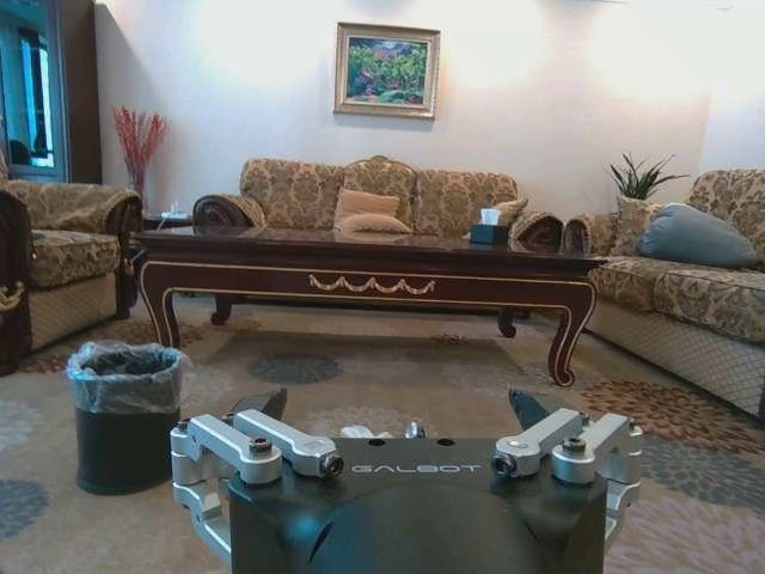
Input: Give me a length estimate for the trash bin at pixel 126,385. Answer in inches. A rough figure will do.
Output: About 14 inches.
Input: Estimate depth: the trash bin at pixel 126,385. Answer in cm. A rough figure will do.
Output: It's 97 centimetres away.
